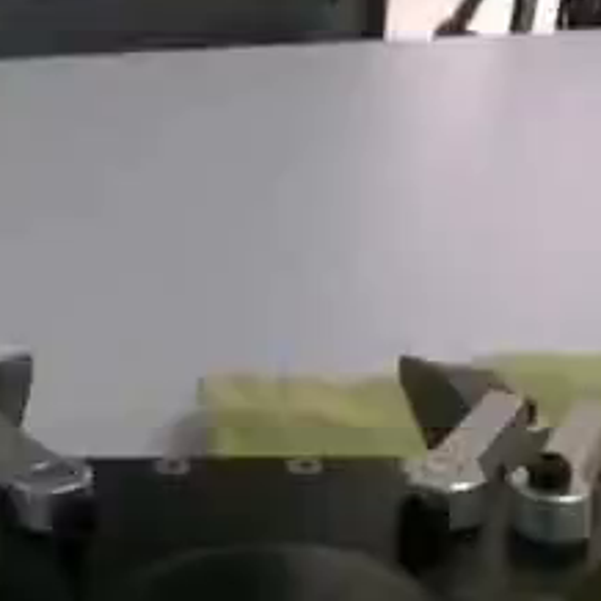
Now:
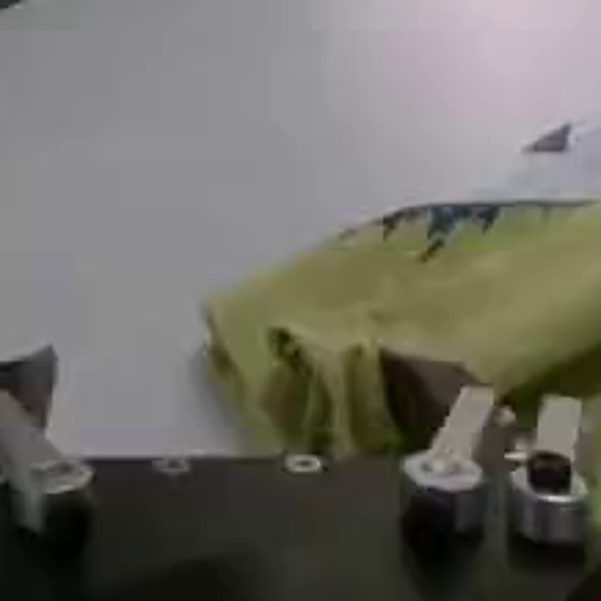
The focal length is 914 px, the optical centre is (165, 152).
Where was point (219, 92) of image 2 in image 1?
[359, 324]
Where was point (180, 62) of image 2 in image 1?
[300, 243]
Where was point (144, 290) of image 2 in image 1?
out of view
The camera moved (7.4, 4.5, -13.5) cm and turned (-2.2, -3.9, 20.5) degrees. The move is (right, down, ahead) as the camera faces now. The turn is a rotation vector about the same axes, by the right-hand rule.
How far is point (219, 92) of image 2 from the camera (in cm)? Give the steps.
Match in image 1: (359, 324)
Lens distortion: small
Without the rotation = (359, 324) rotated by (2.2, 3.9, -20.5) degrees = (465, 201)
Shift in x = 465 − 219 = 246 px
Pixels from centre = 465 − 165 = 300 px
Depth = (focal length × move right − pixels from centre × move ahead) / shift = (914 × 7.4 − 300 × (-13.5)) / 246 = (6763.6 − (-4050)) / 246 = 10813.6 / 246 = 44.0 cm
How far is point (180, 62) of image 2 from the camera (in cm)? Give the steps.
Match in image 1: (300, 243)
Lens distortion: small
Without the rotation = (300, 243) rotated by (2.2, 3.9, -20.5) degrees = (380, 145)
Shift in x = 380 − 180 = 200 px
Pixels from centre = 380 − 165 = 215 px
Depth = (focal length × move right − pixels from centre × move ahead) / shift = (914 × 7.4 − 215 × (-13.5)) / 200 = (6763.6 − (-2902.5)) / 200 = 9666.1 / 200 = 48.3 cm
